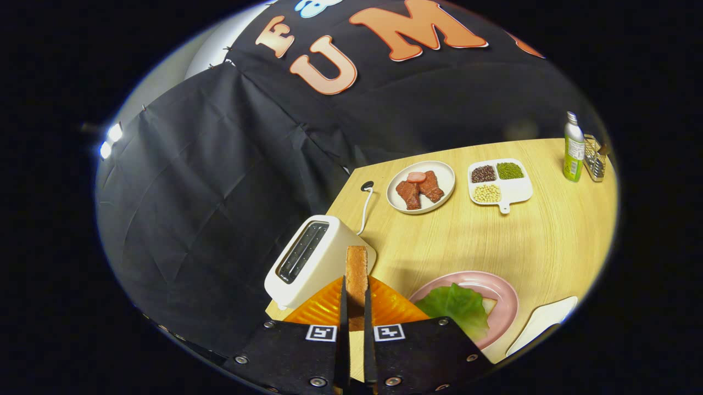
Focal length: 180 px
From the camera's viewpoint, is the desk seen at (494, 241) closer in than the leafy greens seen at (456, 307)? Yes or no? no
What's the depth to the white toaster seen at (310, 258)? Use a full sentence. The white toaster seen at (310, 258) lies at roughly 28.2 cm from the camera.
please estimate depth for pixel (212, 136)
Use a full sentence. Relative to the camera, pixel (212, 136) sits at a depth of 65.9 cm.
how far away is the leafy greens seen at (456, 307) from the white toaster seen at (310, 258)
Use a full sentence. Measured in 3D, the distance from the white toaster seen at (310, 258) to the leafy greens seen at (456, 307) is 25.3 cm.
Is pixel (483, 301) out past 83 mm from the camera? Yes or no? yes
